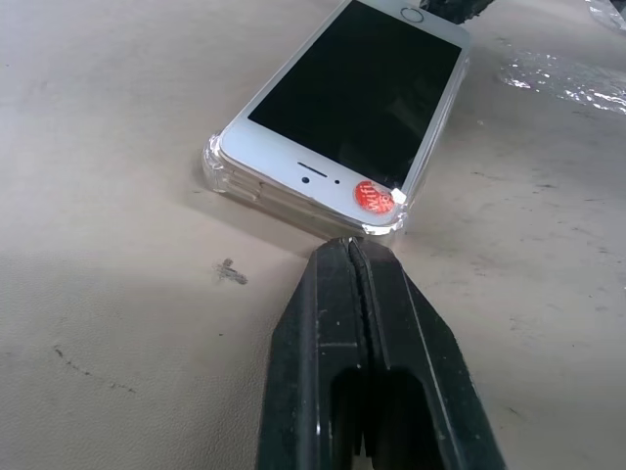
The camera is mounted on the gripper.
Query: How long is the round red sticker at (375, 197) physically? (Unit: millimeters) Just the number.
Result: 12
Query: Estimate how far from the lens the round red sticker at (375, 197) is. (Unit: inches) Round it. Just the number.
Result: 4
